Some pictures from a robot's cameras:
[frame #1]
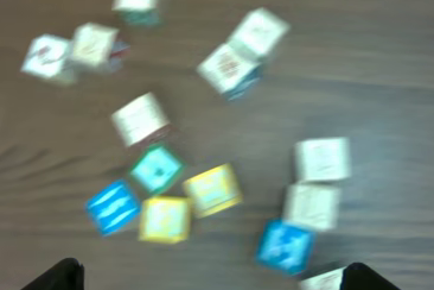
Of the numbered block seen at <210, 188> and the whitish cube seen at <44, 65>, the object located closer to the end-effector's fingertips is the numbered block.
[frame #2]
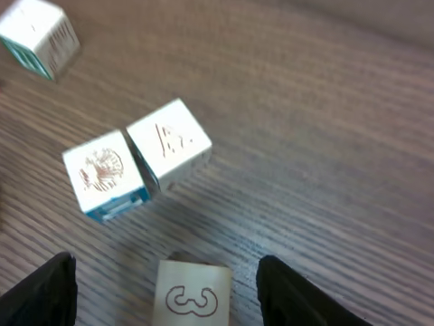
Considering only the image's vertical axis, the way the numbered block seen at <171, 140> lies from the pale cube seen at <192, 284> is up.
